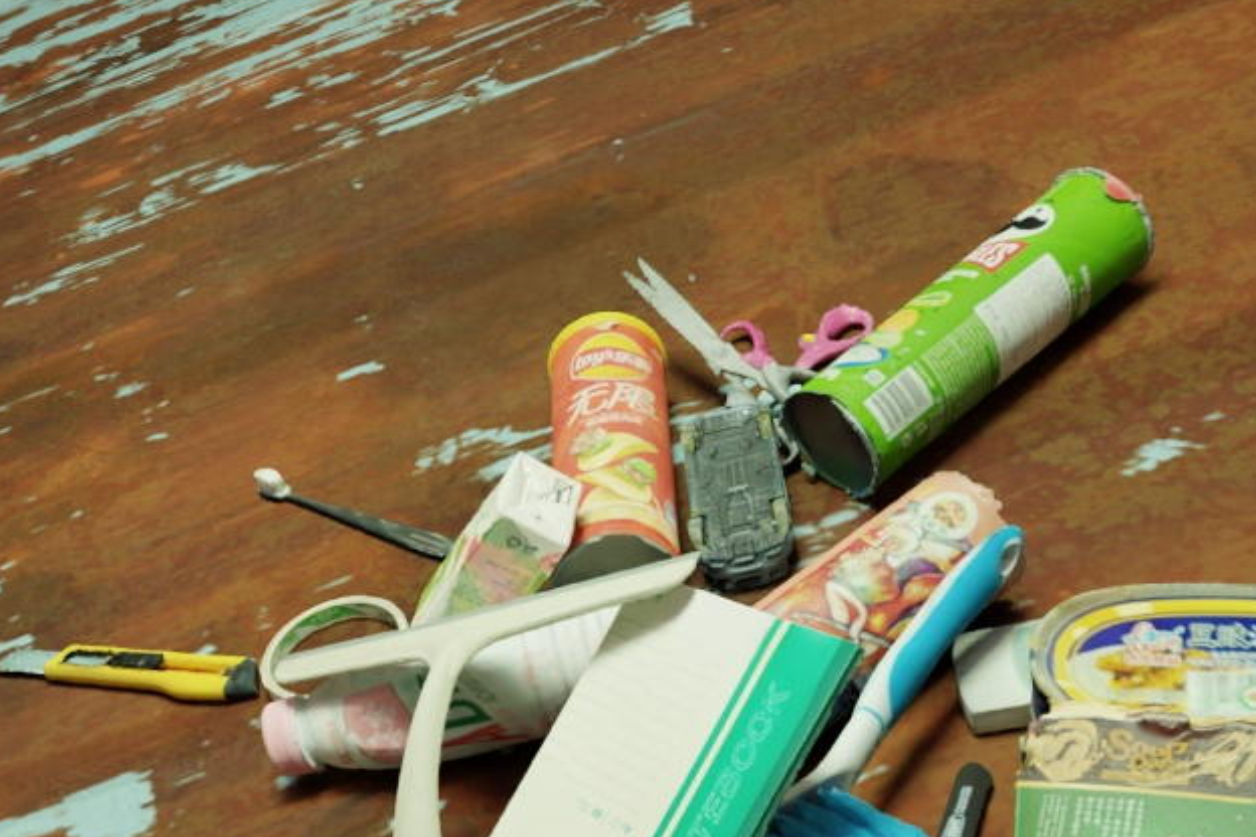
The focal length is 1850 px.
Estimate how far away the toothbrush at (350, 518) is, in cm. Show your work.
Edges: (253, 478), (447, 554)
Physical span across the line of sight ~ 12.6 cm
Span in pixels = sqrt((447 - 253)**2 + (554 - 478)**2) = 208 px
Depth = focal length * physical span / span in pixels = 1850 * 12.6 / 208 = 112.1 cm
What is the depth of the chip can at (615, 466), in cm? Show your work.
Edges: (613, 311), (617, 571)
Physical span across the line of sight ~ 14.5 cm
Span in pixels = sqrt((617 - 613)**2 + (571 - 311)**2) = 260 px
Depth = focal length * physical span / span in pixels = 1850 * 14.5 / 260 = 103.2 cm
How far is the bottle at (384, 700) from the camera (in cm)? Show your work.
Edges: (259, 726), (603, 642)
Physical span across the line of sight ~ 17.9 cm
Span in pixels = sqrt((603 - 259)**2 + (726 - 642)**2) = 354 px
Depth = focal length * physical span / span in pixels = 1850 * 17.9 / 354 = 93.5 cm
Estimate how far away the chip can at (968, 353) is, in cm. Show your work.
Edges: (807, 467), (1136, 192)
Physical span across the line of sight ~ 23.7 cm
Span in pixels = sqrt((1136 - 807)**2 + (467 - 192)**2) = 429 px
Depth = focal length * physical span / span in pixels = 1850 * 23.7 / 429 = 102.2 cm
